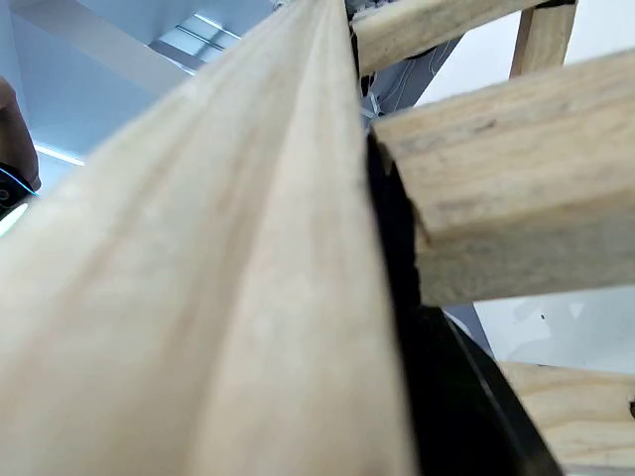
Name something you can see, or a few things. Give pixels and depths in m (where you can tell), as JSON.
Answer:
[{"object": "crossbar", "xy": [517, 178], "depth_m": 0.061}, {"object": "leg", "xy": [541, 39]}]

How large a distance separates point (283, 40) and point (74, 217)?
0.243 feet

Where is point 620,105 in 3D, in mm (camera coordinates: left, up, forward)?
(-63, 31, 61)

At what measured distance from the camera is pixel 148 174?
0.172ft

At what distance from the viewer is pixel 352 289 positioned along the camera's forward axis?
0.255ft

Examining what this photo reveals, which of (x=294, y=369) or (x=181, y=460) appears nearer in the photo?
(x=181, y=460)

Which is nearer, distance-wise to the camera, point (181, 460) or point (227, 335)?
point (181, 460)

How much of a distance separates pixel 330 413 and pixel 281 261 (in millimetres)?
35

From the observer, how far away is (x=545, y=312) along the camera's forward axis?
298mm

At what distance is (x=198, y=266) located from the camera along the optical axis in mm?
61

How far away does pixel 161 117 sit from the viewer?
0.07 metres

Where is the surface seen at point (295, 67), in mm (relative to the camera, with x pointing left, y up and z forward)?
(5, 47, 76)

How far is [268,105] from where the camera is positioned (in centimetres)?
6.5

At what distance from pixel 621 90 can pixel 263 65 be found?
8.0 cm

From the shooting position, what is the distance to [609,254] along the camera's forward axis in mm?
64

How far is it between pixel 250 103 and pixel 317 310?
50 mm

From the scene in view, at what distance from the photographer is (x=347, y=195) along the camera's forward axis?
70 mm
